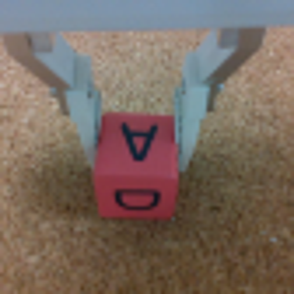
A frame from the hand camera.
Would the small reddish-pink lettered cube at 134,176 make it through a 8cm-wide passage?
Yes.
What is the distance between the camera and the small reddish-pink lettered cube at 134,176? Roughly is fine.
Close to 16cm.
